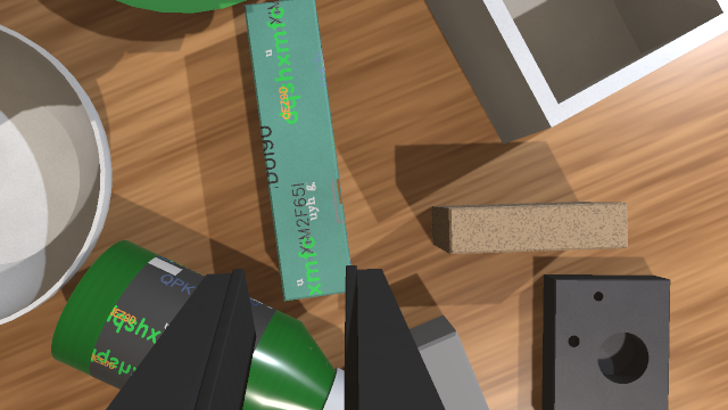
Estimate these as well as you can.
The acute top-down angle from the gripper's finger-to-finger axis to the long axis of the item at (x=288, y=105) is 84 degrees.
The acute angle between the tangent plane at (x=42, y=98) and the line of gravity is 60 degrees.
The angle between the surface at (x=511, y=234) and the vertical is 90 degrees.
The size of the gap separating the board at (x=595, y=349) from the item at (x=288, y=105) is 0.085 m.
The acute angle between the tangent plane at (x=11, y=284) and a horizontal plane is 37 degrees.
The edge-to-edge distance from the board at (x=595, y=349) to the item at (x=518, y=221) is 0.015 m.
